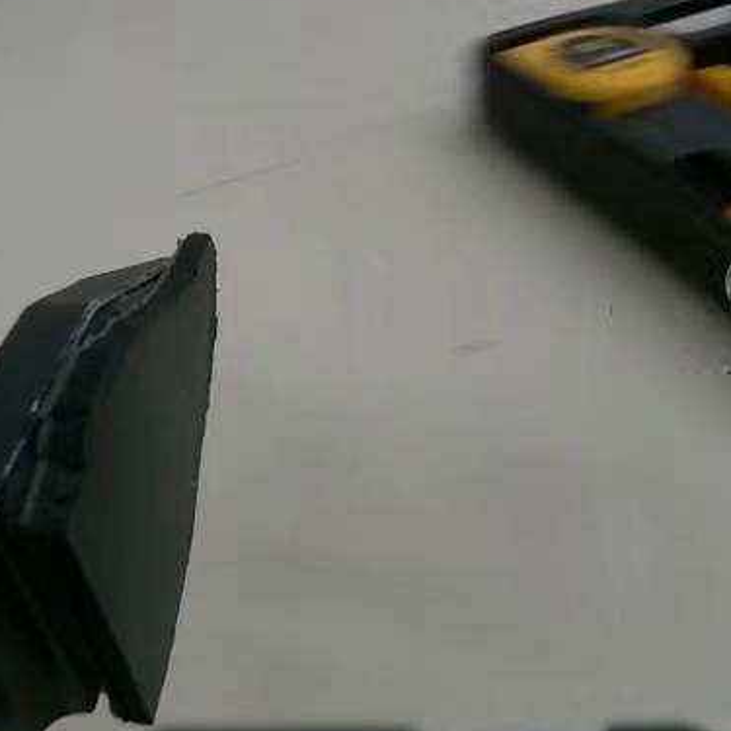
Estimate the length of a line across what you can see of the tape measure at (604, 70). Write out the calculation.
Physical span ≈ 6.0 cm
Opposite edges: (517, 70), (689, 70)
Span in the image = 689 - 517 = 172 px
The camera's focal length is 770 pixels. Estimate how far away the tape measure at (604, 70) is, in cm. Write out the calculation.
Distance = focal length * physical span / span in the image = 770 * 6.0 / 172 = 26.9 cm
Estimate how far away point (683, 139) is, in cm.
23.8
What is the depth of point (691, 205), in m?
0.22
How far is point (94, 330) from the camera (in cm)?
6.7
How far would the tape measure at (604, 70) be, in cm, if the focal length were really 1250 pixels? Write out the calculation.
Distance = focal length * physical span / span in the image = 1250 * 6.0 / 172 = 43.6 cm
